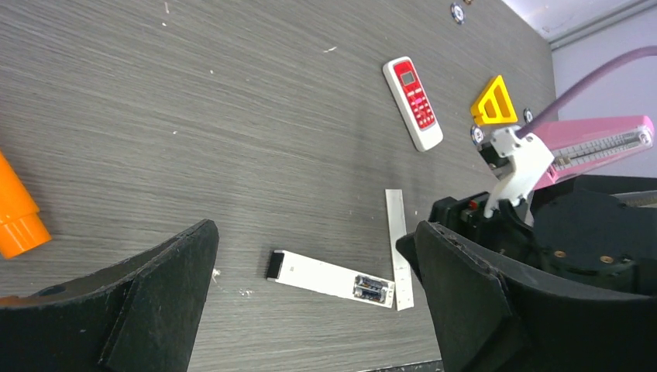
To center the gripper on the orange stick near (15,217), go left or right? left
Moving forward 2 centimeters along where it's aimed, does the hand stay short of the orange stick near (15,217)? yes
